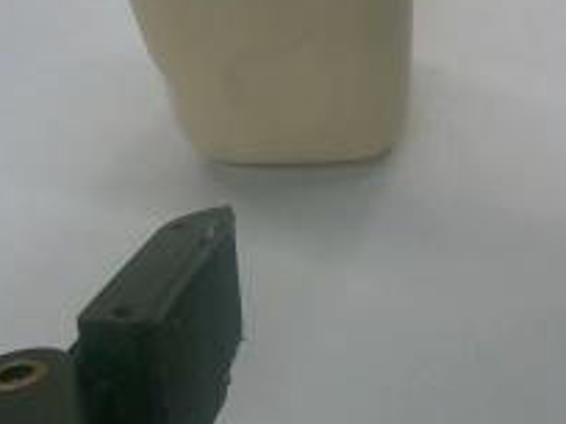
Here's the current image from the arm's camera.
> Is it the case that the spot at (195,209) lies farther from the camera than the spot at (464,272)?
yes
> Is it the case that the spot at (406,414) lies farther from the camera than the spot at (459,120)?
no
> Is it the case that the spot at (156,156) lies farther from the camera than the spot at (484,203)?
yes
> depth of the spot at (115,270)
Reply in plain English.
Somewhere near 20.7 cm.
> What's the 3D distance the spot at (156,156) to the spot at (464,272)? Reply in plain English.
12.4 cm or so.
